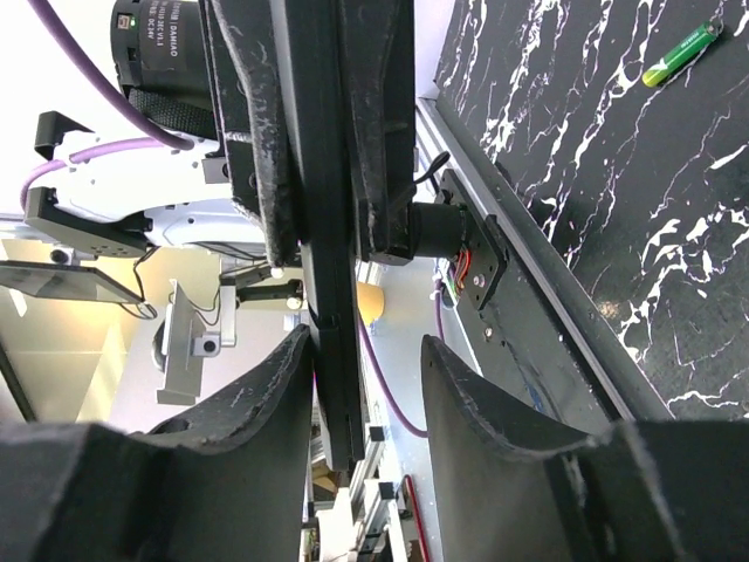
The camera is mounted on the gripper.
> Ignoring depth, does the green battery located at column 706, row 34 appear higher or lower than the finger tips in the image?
higher
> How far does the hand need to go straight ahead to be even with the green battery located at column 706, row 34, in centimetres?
about 18.1 centimetres
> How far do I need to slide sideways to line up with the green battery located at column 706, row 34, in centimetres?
18.0 centimetres right
